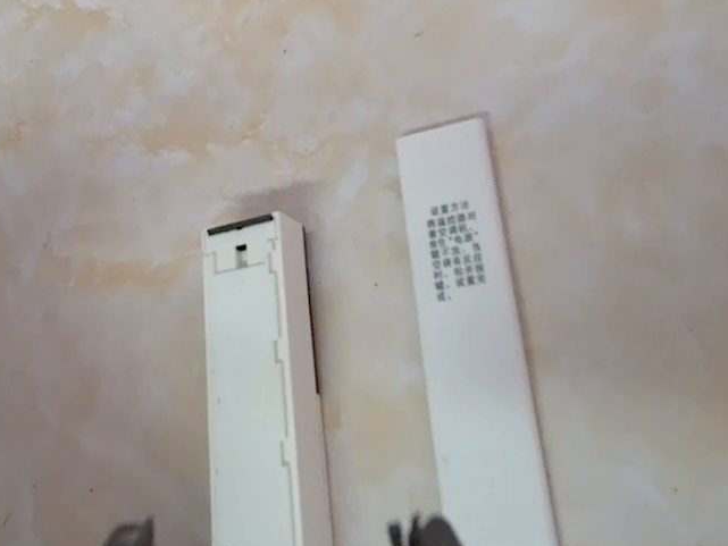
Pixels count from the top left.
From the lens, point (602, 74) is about 0.23 meters away.
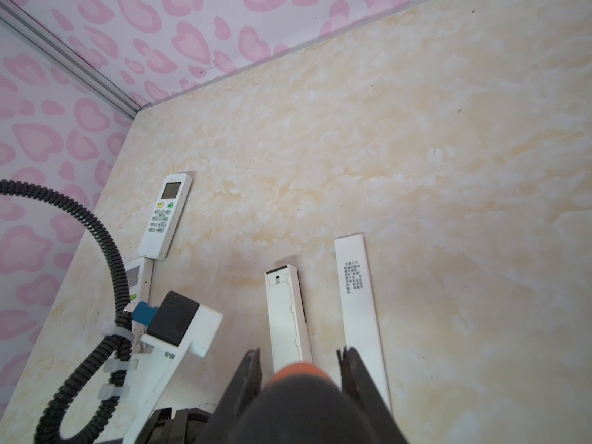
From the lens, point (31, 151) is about 0.51 meters away.
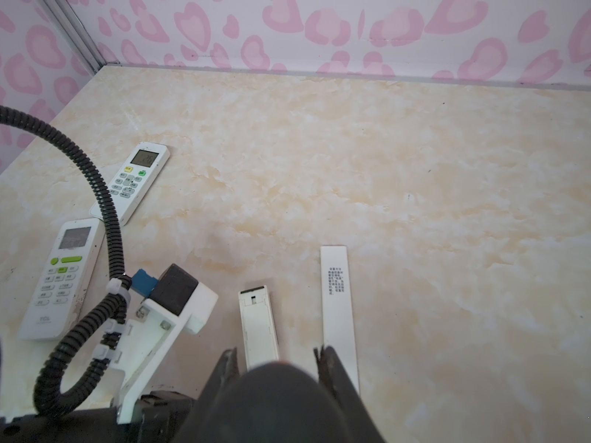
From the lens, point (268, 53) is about 0.47 meters away.
